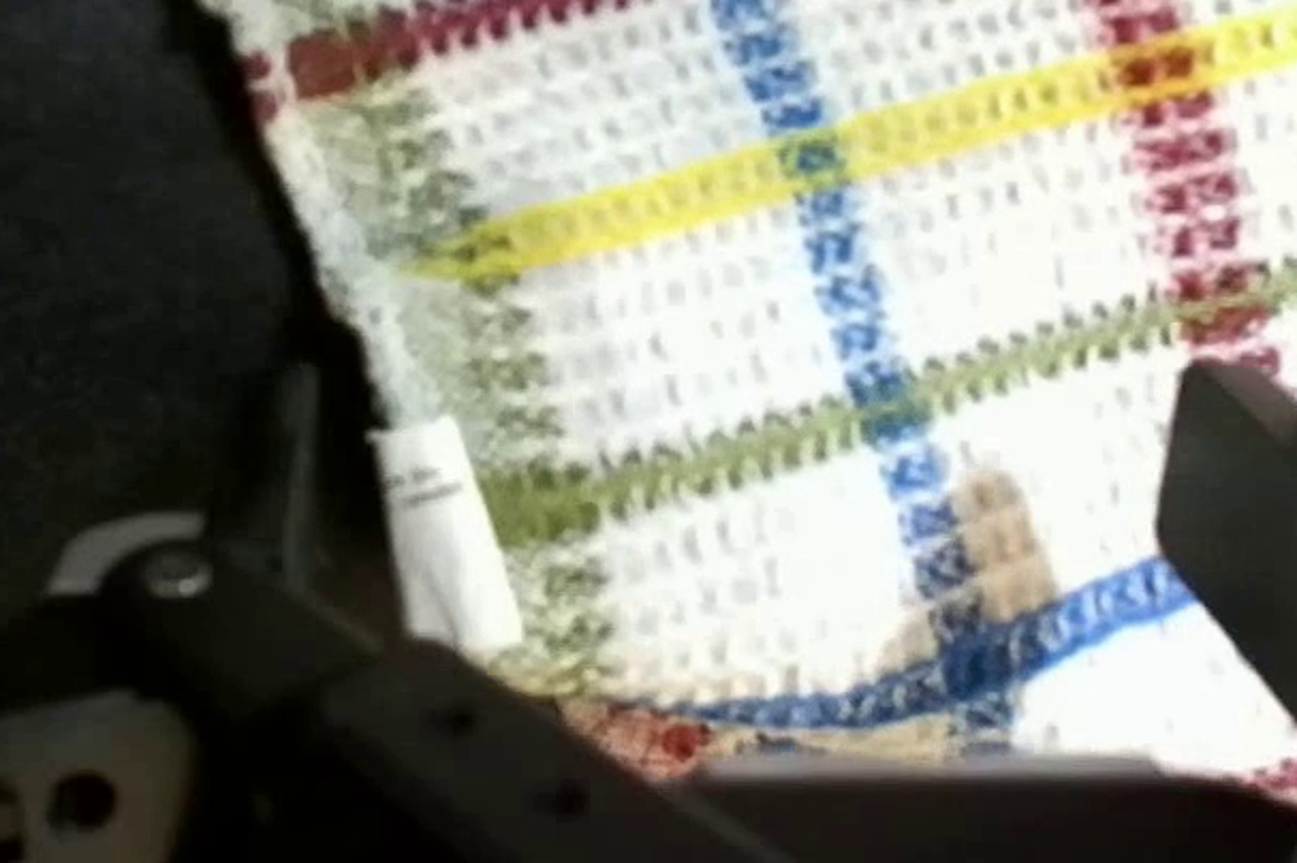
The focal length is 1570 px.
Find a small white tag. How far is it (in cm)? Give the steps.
Pixel: (449, 535)
Edges: (392, 561), (495, 527)
Span in the image = √((495 − 392)² + (561 − 527)²) = 108 px
True span ≈ 1.1 cm
Distance = focal length × true span / span in the image = 1570 × 1.1 / 108 = 16.0 cm
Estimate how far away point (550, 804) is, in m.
0.085
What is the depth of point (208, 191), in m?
0.172
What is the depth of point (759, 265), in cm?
17.2
